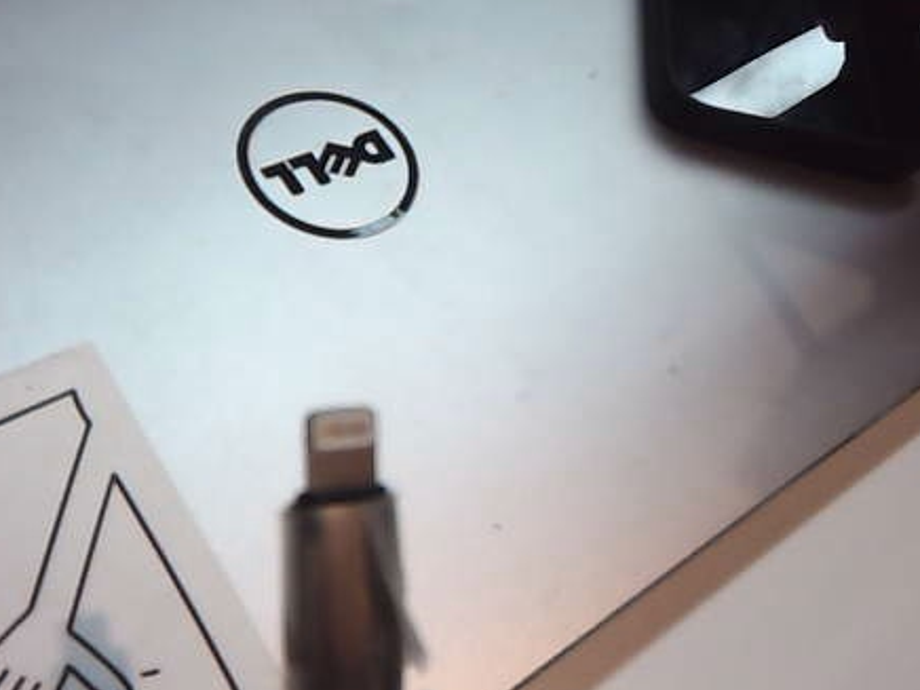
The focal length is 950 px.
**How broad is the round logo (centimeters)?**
4.0 centimetres

